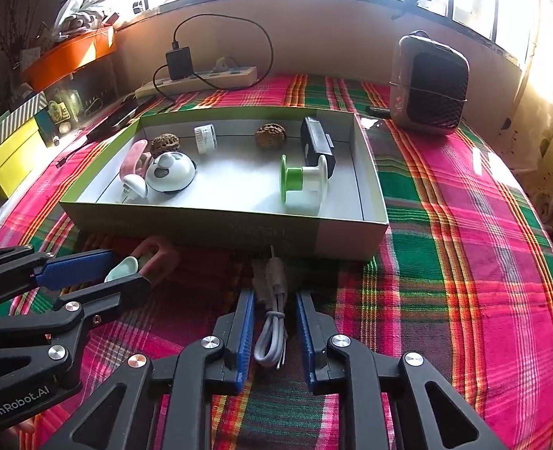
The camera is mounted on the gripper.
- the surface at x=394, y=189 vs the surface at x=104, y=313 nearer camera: the surface at x=104, y=313
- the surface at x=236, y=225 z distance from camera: 129 millimetres
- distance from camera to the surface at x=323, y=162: 153 millimetres
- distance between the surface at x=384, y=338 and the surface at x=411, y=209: 109 millimetres
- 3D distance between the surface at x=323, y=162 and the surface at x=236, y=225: 71 millimetres
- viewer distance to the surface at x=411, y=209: 173 millimetres
